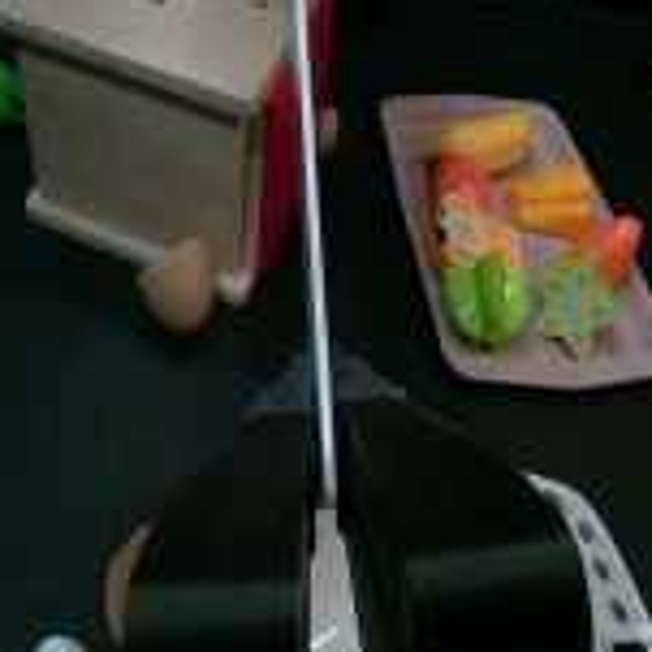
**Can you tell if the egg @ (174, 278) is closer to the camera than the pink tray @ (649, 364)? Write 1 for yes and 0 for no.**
1

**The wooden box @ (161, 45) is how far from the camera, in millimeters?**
approximately 335 millimeters

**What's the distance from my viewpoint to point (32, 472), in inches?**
approximately 12.6 inches

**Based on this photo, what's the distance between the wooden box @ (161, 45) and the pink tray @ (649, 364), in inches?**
approximately 12.4 inches

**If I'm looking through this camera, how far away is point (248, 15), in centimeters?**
approximately 36.1 centimeters

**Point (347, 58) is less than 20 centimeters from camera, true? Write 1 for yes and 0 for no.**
0

